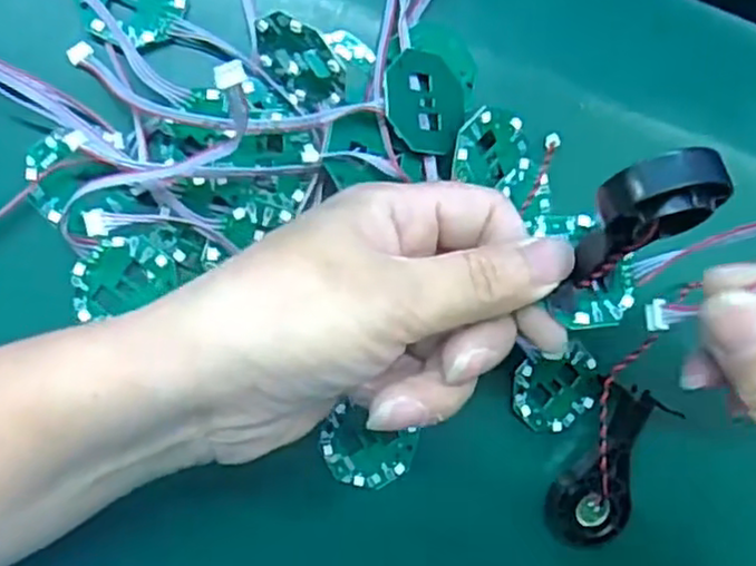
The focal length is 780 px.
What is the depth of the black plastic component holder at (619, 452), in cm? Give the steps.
Edge pixels: (655, 397), (563, 543)
Real size ≈ 6.4 cm
Size in pixels = √((655 − 563)² + (543 − 397)²) = 173 px
Depth = focal length × real size ÷ size in pixels = 780 × 6.4 ÷ 173 = 28.9 cm
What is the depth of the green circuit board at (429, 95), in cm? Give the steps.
Edge pixels: (424, 51), (424, 154)
Real size ≈ 3.5 cm
Size in pixels = 154 − 51 = 103 px
Depth = focal length × real size ÷ size in pixels = 780 × 3.5 ÷ 103 = 26.5 cm
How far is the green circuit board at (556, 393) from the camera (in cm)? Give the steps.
Edge pixels: (570, 345), (570, 427)
Real size ≈ 3.0 cm
Size in pixels = 427 − 345 = 82 px
Depth = focal length × real size ÷ size in pixels = 780 × 3.0 ÷ 82 = 28.5 cm
